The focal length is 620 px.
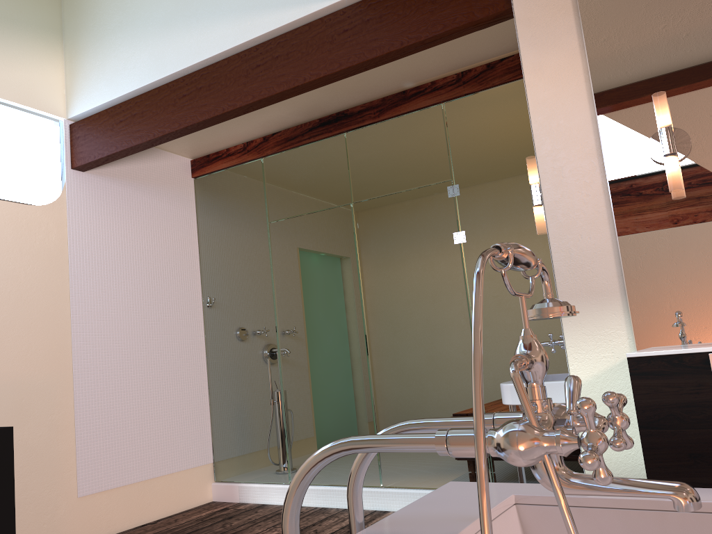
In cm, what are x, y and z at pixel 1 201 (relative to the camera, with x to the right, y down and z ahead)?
(-194, -49, 337)

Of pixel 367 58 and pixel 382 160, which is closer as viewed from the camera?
pixel 367 58

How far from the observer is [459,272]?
11.6 feet

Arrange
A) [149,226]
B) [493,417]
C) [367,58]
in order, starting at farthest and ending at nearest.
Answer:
[149,226]
[367,58]
[493,417]

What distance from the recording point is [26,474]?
327cm

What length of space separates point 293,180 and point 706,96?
106 inches

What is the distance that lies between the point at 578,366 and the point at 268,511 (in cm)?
249

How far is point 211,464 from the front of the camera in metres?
4.40

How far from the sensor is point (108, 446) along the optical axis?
3.70 m

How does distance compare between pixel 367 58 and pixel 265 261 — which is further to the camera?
pixel 265 261

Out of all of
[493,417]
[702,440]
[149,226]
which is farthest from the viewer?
[149,226]

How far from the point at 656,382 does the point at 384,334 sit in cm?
215

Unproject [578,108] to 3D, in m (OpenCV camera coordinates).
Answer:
(0.81, -0.67, 2.24)

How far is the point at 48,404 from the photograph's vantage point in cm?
341

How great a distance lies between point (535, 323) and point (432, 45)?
151cm

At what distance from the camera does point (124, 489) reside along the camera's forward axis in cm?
376

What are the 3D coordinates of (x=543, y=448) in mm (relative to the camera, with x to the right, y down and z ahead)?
(188, 157, 617)

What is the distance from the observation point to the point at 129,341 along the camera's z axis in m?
3.93

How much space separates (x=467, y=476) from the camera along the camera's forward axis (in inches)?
136

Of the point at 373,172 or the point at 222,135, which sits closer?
the point at 373,172

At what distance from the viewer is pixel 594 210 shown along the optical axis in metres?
2.17

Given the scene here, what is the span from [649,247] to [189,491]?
3.37 metres

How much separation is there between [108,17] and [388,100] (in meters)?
1.76
